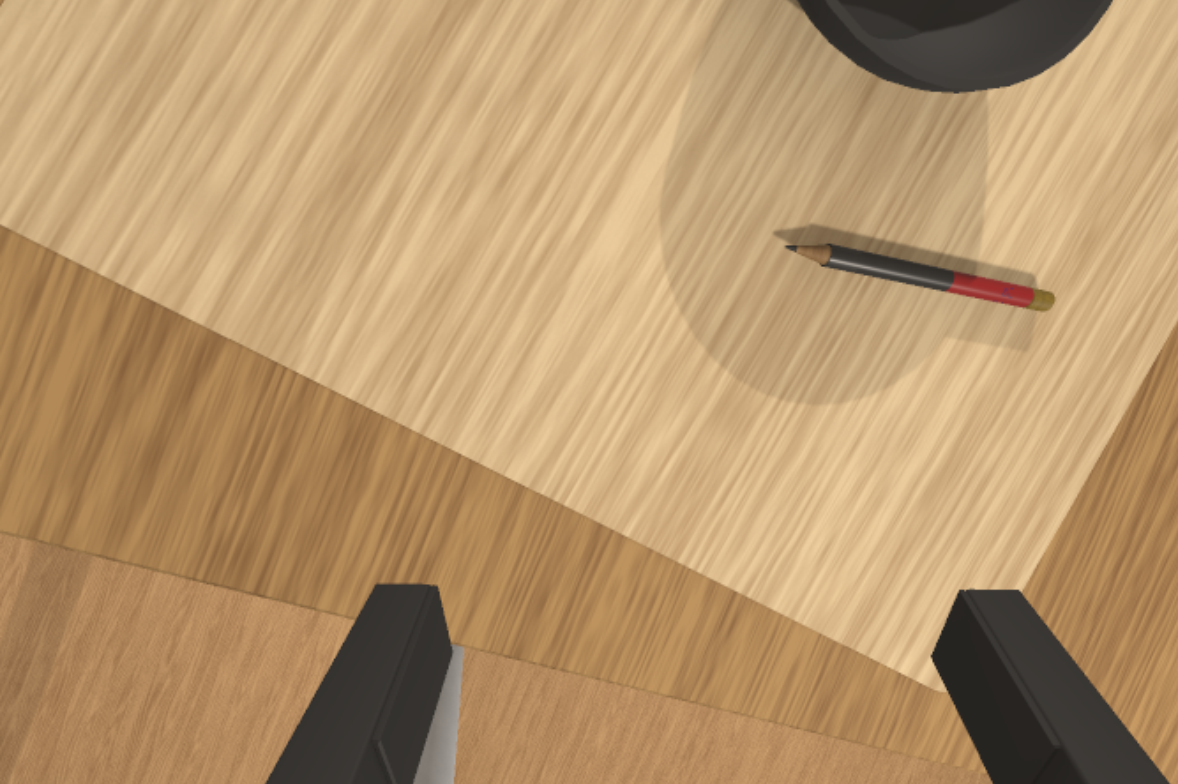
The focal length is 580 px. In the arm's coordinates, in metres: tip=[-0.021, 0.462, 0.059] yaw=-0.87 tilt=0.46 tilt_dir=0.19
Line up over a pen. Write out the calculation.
Pen: at (926, 276)
Spot straight below the gripper: (579, 451)
Offset right in the image: about 0.126 m
Offset up in the image: about 0.061 m
Image right, in the arm's axes = (cos(yaw), sin(yaw)) = (cos(-0.87), sin(-0.87)) = (0.645, -0.764)
Image up, in the arm's axes = (-sin(yaw), cos(yaw)) = (0.764, 0.645)
Move = offset right * image right + offset up * image up = 0.126 * (0.645, -0.764) + 0.061 * (0.764, 0.645) = (0.128, -0.057) m
New position = tip + move = (-0.021, 0.462) + (0.128, -0.057) = (0.107, 0.405) m
Length of the move = sqrt(0.128^2 + (-0.057)^2) = 0.140 m
Lined up before moving (within 0.02 m)? 0.140 >= 0.02, so no
